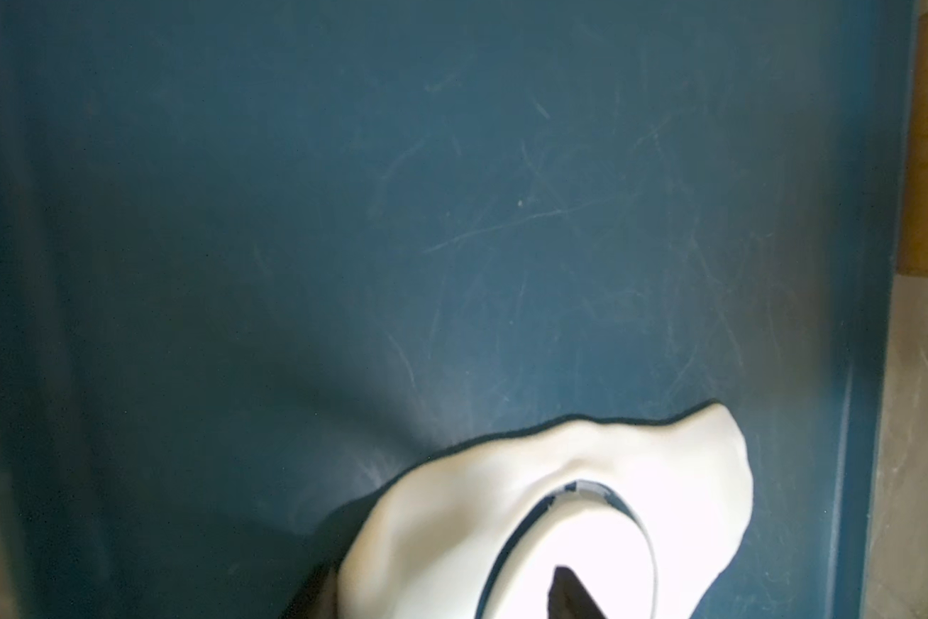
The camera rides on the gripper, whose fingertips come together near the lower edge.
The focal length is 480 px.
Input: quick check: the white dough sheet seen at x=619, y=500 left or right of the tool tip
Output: right
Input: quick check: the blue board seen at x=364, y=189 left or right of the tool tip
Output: left
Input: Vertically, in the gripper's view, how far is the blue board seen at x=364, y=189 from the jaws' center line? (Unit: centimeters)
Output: up by 6.8 centimetres
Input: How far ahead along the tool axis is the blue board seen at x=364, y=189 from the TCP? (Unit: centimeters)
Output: about 3.2 centimetres
